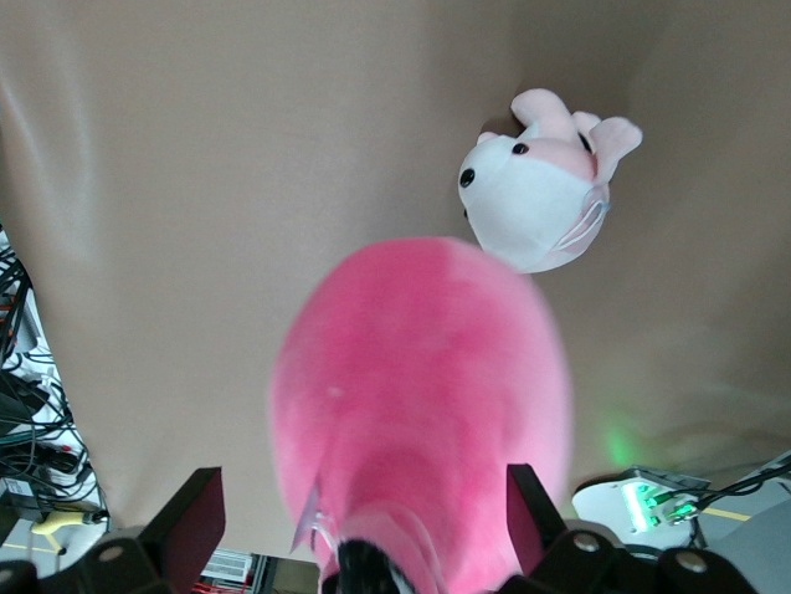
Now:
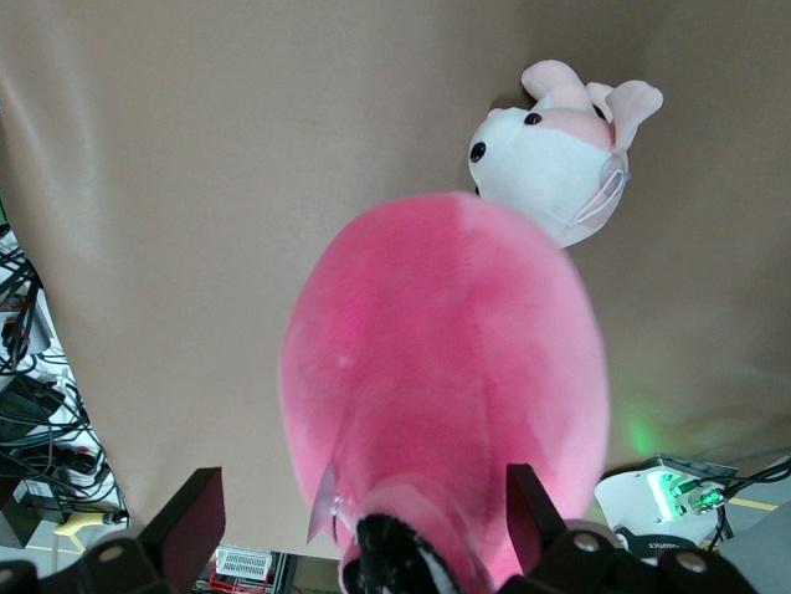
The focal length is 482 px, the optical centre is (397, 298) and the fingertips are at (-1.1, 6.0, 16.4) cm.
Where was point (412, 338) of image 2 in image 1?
[398, 377]
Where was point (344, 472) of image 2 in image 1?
[327, 492]
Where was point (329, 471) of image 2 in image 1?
[313, 490]
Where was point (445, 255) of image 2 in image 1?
[433, 303]
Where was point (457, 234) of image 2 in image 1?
[446, 284]
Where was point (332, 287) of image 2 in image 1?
[327, 321]
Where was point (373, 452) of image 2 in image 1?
[354, 478]
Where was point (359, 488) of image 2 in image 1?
[340, 508]
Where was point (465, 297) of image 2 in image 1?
[447, 344]
